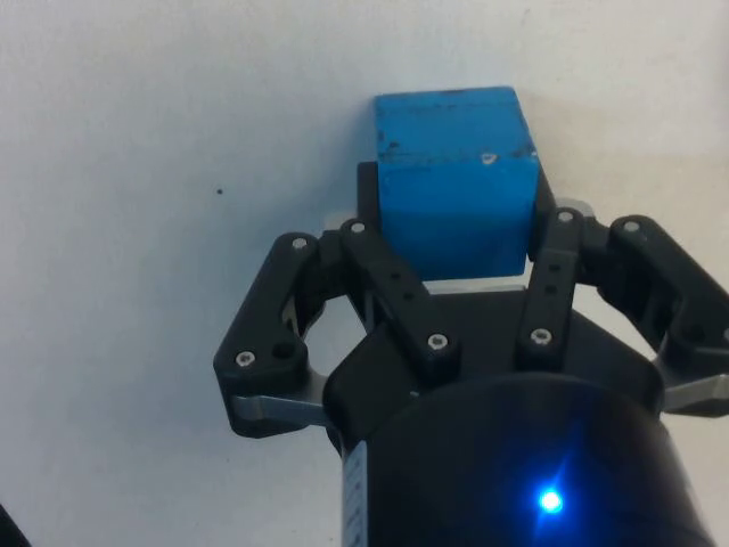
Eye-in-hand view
distance from camera to the spot at column 540, row 99 = 0.255 meters
distance between the spot at column 564, row 48 and the spot at column 13, row 40 = 0.191 meters
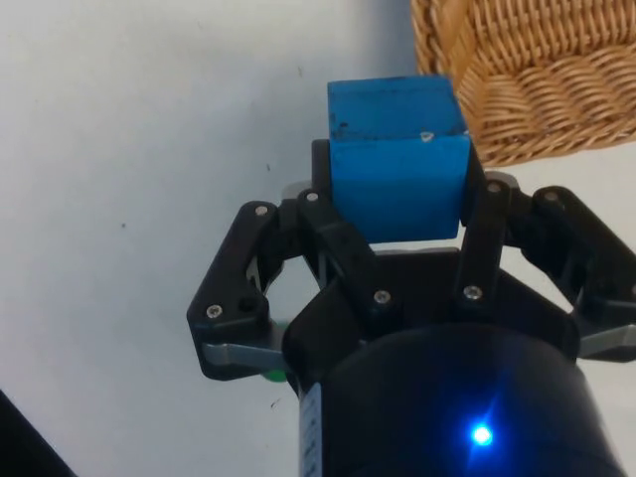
distance from camera to the spot at column 55, row 146 = 0.387 meters
distance between the spot at column 334, row 141 and the spot at column 450, row 398 = 0.100 meters
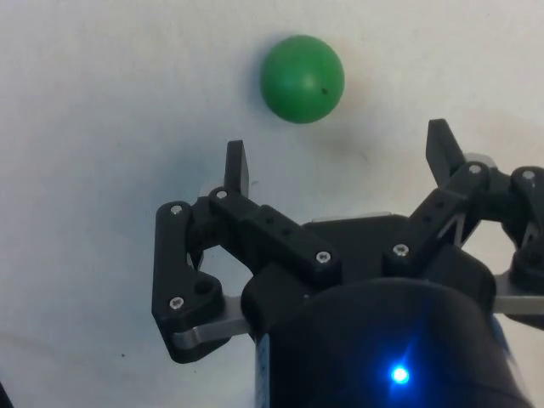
distance from camera to the spot at column 423, row 52 = 0.283 meters
distance between the spot at column 18, row 163 and the spot at column 423, row 52 = 0.256 meters
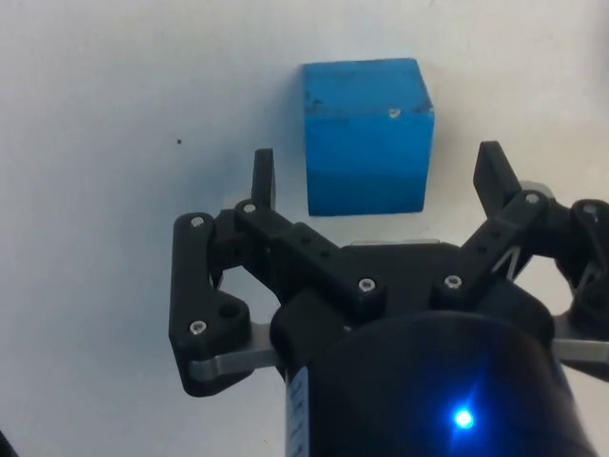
distance from camera to the spot at column 405, row 263 = 0.149 meters
distance between the spot at column 405, row 263 and the spot at column 517, row 132 = 0.164 meters
